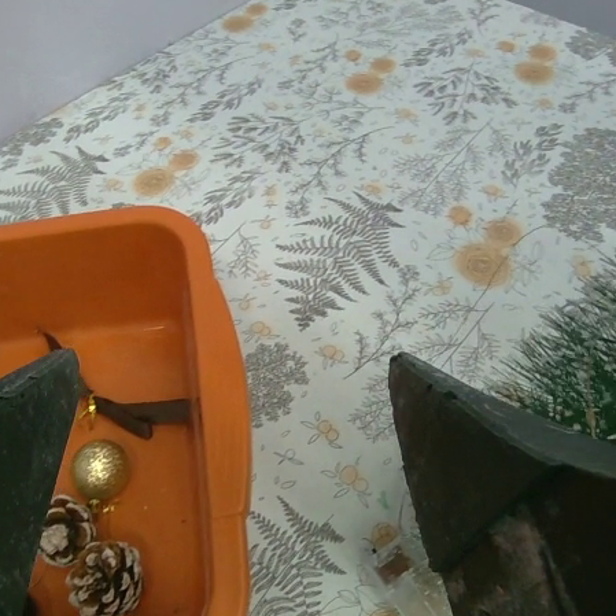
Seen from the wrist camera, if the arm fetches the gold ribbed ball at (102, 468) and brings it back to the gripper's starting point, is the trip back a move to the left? No.
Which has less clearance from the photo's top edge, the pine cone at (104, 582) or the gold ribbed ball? The gold ribbed ball.
